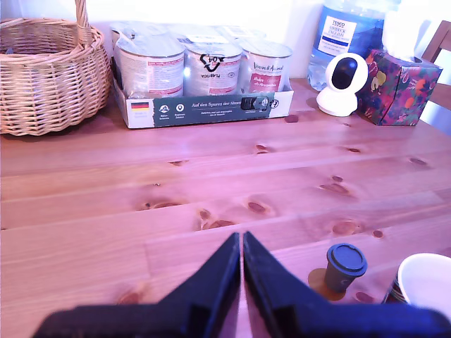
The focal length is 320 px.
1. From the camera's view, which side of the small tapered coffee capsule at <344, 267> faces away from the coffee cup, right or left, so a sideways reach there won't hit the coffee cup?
Left
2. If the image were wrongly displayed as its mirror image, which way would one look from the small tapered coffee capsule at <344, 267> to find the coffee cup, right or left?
Left
